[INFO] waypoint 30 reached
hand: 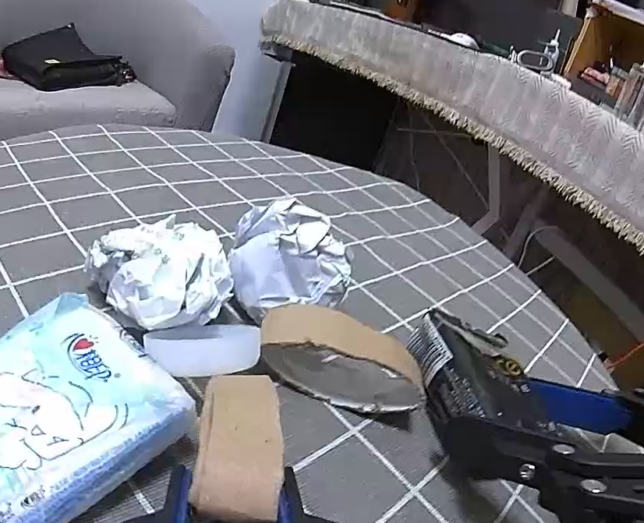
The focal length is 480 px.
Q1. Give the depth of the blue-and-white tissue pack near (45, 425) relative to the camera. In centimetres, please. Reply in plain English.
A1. The camera's distance to the blue-and-white tissue pack near (45, 425) comes out to 10.0 centimeters.

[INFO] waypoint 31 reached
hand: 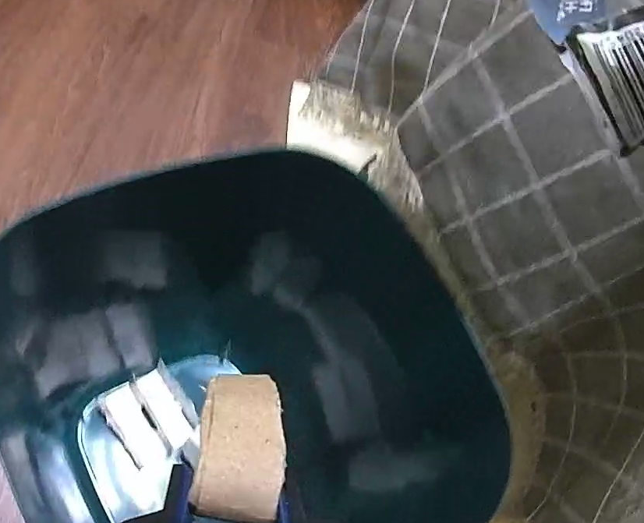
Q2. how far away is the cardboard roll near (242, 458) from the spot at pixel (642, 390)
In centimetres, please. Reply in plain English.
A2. The estimated distance from the cardboard roll near (242, 458) to the spot at pixel (642, 390) is 22.8 centimeters.

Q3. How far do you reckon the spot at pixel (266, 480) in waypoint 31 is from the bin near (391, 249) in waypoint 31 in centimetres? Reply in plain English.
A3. Measured in 3D, the distance from the spot at pixel (266, 480) in waypoint 31 to the bin near (391, 249) in waypoint 31 is 18.9 centimeters.

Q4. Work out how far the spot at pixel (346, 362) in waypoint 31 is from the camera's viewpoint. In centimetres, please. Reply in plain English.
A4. Judging by eye, the spot at pixel (346, 362) in waypoint 31 is 34.0 centimeters from the camera.

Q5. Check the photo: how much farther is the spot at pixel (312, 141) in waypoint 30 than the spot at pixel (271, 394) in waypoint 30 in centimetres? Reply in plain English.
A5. Along the optical axis, the spot at pixel (312, 141) in waypoint 30 is offset behind the spot at pixel (271, 394) in waypoint 30 by 151.9 centimeters.

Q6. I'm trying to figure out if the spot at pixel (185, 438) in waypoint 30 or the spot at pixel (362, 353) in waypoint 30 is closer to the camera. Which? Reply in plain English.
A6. Weighing the spot at pixel (185, 438) in waypoint 30 against the spot at pixel (362, 353) in waypoint 30 for camera distance, the nearer is the spot at pixel (185, 438) in waypoint 30.

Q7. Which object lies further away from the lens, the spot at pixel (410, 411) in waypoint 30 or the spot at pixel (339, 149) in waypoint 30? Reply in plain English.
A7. Checking the spot at pixel (410, 411) in waypoint 30 against the spot at pixel (339, 149) in waypoint 30, the farther from the camera turns out to be the spot at pixel (339, 149) in waypoint 30.

